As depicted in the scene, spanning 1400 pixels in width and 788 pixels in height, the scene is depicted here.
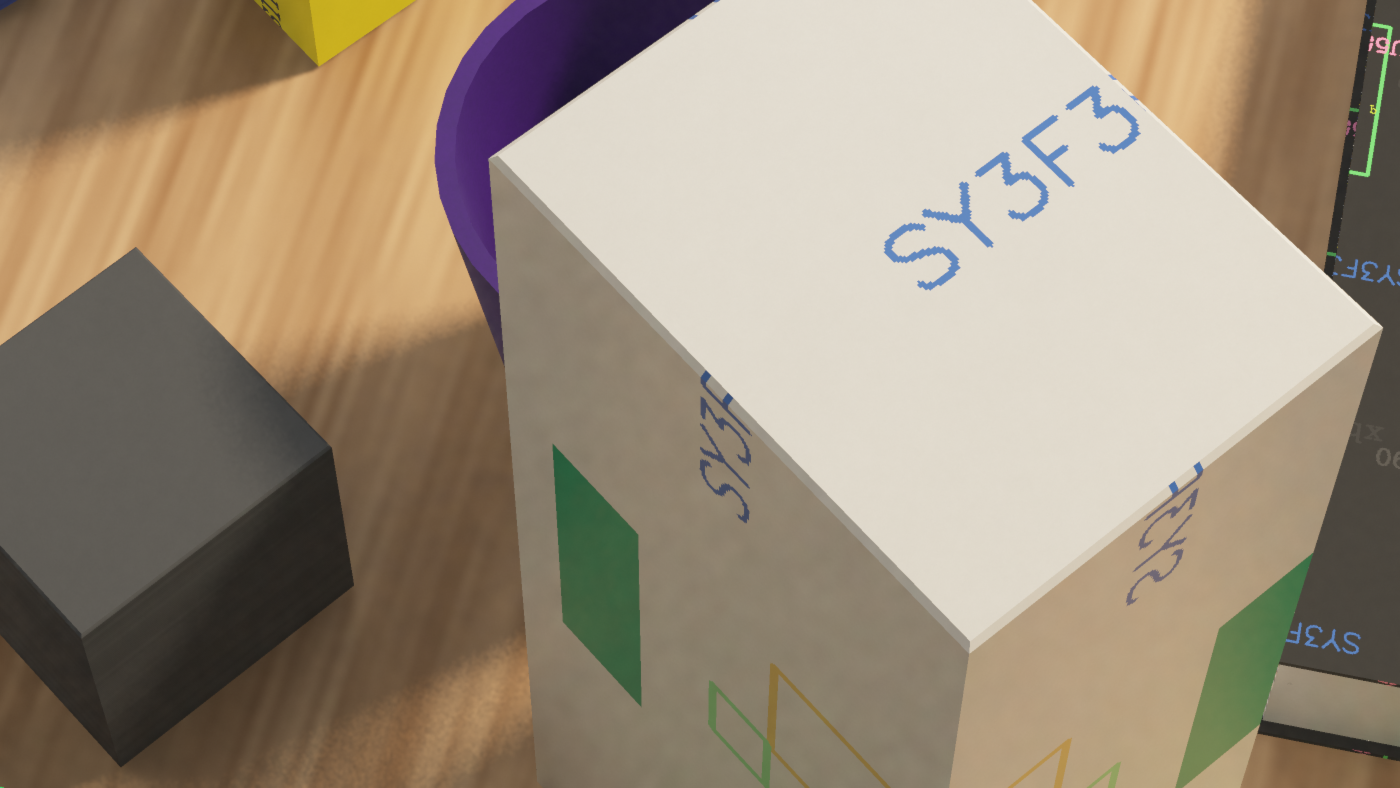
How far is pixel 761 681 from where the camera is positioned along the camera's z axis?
48.9 centimetres

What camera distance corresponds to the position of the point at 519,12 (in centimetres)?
59.1

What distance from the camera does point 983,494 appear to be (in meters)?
0.43

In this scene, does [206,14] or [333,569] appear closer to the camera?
[333,569]

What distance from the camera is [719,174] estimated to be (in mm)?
453

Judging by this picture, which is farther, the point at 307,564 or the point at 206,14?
the point at 206,14

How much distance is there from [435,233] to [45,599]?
115 millimetres

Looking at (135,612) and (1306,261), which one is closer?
(1306,261)

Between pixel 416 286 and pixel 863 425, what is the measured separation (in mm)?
229

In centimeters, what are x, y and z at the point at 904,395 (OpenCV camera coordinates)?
(2.3, 0.0, 43.9)

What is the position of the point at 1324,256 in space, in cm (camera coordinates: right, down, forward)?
(10.4, -2.3, 65.9)

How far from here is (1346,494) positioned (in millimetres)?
607

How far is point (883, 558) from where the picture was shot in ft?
1.41

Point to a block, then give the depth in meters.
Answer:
[153, 507], 0.582 meters

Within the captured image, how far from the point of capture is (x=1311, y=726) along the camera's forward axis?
61.5 centimetres

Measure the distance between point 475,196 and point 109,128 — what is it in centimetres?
10.3

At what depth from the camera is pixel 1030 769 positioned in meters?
0.47

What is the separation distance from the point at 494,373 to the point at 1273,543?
0.20 m
